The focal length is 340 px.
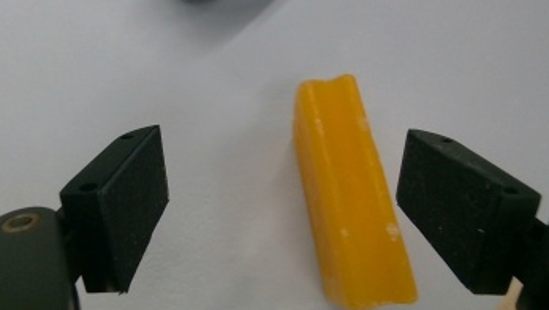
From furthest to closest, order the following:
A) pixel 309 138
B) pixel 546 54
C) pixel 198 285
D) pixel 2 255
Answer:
pixel 546 54 → pixel 198 285 → pixel 309 138 → pixel 2 255

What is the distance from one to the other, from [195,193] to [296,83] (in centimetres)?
10.5

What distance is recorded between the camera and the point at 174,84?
24.4 centimetres

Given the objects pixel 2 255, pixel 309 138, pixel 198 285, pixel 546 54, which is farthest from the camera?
pixel 546 54

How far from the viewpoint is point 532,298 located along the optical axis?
71 mm

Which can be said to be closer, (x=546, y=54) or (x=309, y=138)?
(x=309, y=138)

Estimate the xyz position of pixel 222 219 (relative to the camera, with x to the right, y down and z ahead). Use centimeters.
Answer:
(-3.3, 4.0, 21.1)

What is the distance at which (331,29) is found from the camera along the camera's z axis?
10.28 inches

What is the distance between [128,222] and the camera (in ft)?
0.264

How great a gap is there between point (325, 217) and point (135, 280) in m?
0.120

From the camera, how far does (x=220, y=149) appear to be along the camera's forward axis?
0.746ft

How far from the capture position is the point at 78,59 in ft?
0.819

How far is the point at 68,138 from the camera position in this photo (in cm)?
22.7

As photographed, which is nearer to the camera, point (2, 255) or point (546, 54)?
point (2, 255)

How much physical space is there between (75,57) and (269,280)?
0.214 m

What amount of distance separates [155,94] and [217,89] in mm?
44

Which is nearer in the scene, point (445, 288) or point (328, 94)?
point (328, 94)

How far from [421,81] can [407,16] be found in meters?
0.056

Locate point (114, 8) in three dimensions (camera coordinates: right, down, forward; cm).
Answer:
(-12.8, -11.7, 26.7)

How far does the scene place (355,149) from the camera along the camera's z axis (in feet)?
0.521

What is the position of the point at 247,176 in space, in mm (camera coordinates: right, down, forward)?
(-18, 14, 222)

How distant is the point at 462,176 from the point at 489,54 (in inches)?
8.82

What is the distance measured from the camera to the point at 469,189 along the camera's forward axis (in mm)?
81
